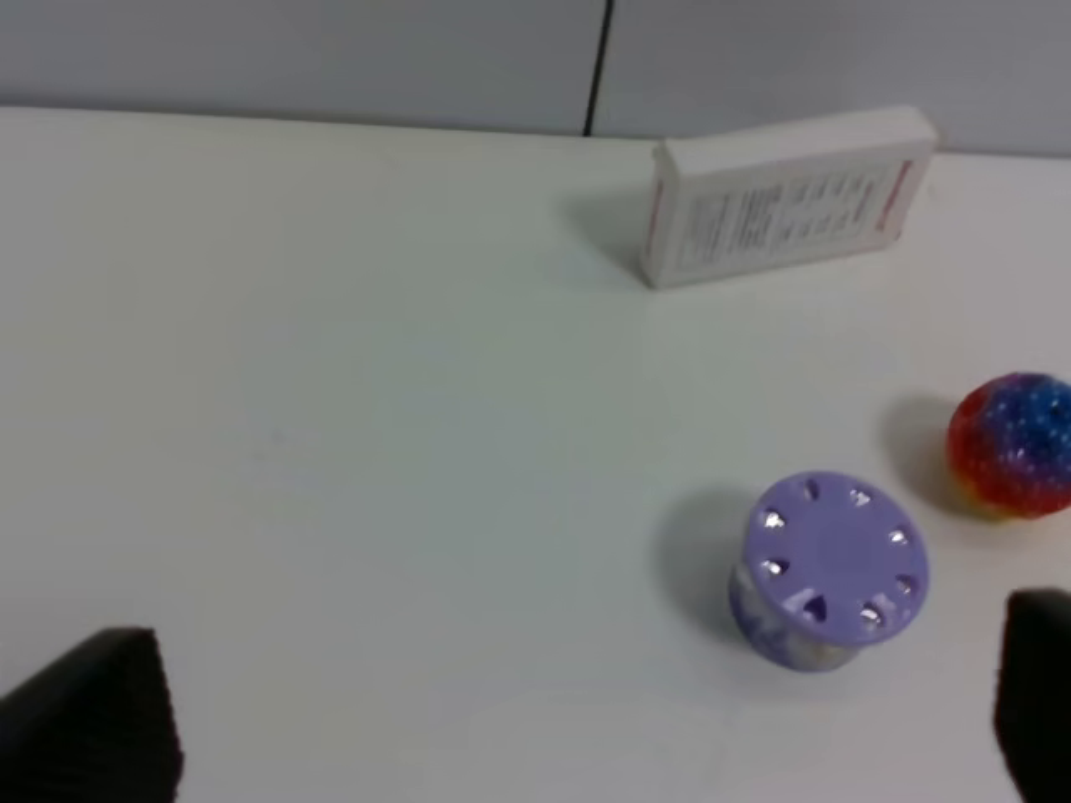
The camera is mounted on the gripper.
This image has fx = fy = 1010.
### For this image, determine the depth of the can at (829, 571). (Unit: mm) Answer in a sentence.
The z-distance from the camera to the can at (829, 571) is 395 mm.

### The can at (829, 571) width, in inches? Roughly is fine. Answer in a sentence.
The real-world width of the can at (829, 571) is close to 3 in.

